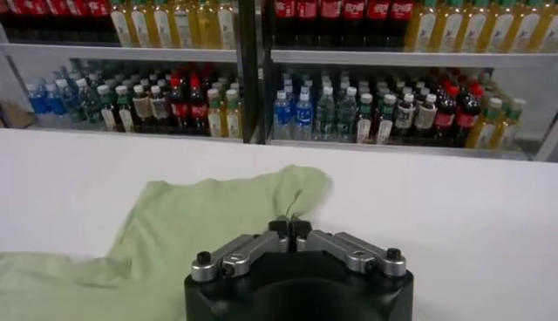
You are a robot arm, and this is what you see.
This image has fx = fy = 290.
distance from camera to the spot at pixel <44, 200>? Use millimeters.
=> 244mm.
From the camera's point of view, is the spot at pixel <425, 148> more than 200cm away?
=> No.
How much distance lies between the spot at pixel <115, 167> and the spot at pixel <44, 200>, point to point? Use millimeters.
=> 61mm.
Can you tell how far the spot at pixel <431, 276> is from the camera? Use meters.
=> 0.187m.
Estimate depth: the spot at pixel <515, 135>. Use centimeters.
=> 100.1cm.
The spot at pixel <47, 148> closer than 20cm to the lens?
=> No.
